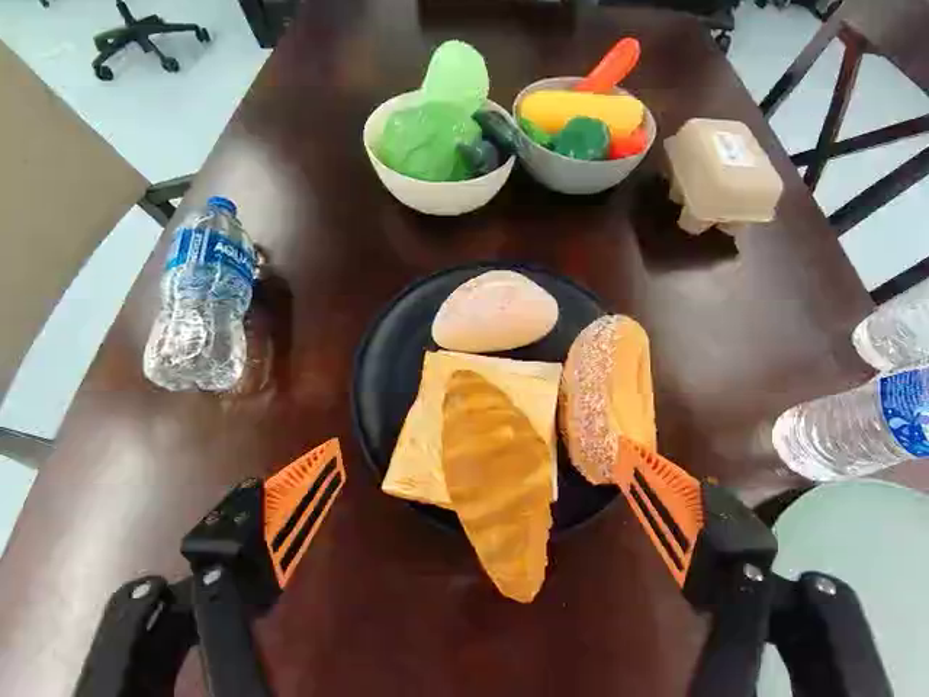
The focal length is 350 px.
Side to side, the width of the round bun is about 6.6 centimetres.
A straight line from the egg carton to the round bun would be 30.3 centimetres long.
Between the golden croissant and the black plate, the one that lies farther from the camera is the black plate.
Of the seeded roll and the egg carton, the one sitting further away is the egg carton.
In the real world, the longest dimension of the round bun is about 10.7 centimetres.
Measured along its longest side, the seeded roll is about 12.5 centimetres.
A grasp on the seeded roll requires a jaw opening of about 6.8 centimetres.
